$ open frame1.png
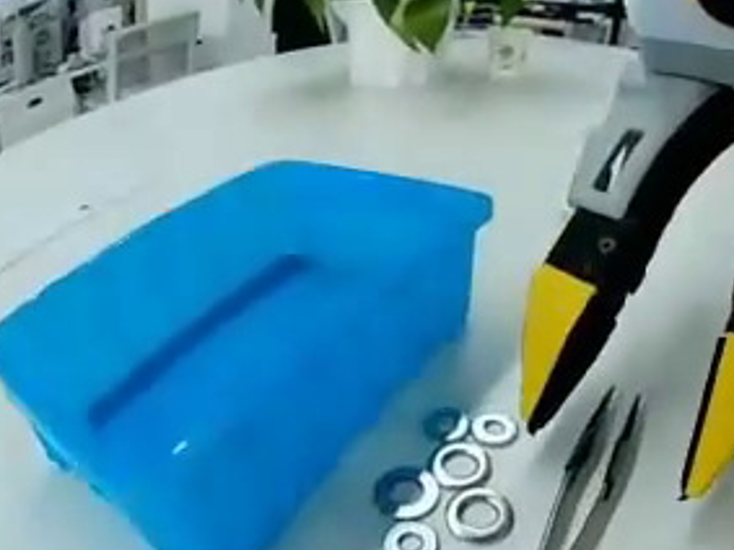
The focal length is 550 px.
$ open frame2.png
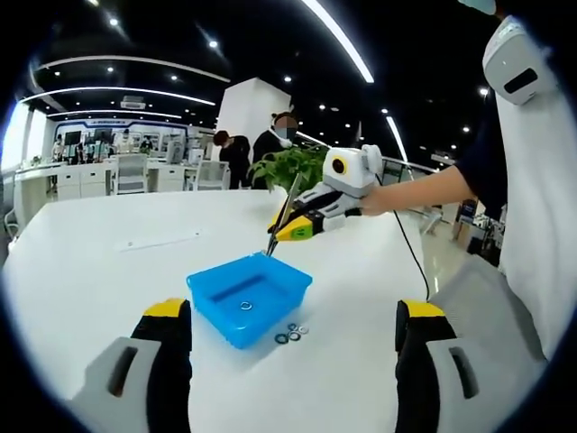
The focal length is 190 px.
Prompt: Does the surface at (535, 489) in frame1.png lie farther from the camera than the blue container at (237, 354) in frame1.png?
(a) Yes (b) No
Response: b

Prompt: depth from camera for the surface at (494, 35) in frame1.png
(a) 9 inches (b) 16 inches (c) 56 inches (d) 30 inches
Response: d

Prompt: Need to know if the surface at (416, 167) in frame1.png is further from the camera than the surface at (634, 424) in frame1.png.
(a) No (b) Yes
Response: b

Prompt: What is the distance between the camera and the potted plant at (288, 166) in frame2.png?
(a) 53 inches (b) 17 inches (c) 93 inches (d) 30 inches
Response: d

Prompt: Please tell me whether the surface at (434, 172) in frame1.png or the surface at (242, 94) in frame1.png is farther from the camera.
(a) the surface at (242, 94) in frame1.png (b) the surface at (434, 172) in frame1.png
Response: a

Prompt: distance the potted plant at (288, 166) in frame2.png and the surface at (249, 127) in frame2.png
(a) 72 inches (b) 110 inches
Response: b

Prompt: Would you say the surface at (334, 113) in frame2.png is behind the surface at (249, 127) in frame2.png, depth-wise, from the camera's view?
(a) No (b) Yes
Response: b

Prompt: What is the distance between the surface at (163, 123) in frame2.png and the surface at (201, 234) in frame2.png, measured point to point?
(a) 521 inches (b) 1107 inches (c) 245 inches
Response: c

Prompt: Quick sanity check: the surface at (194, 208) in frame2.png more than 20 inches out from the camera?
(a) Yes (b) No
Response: a

